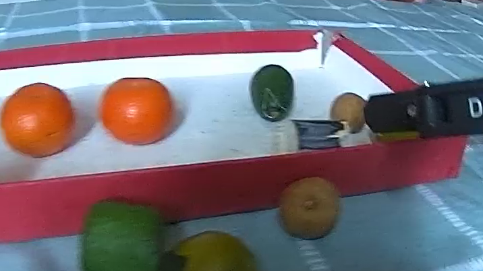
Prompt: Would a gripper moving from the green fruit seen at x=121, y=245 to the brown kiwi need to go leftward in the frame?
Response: no

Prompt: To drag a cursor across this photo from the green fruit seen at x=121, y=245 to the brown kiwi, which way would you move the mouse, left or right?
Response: right

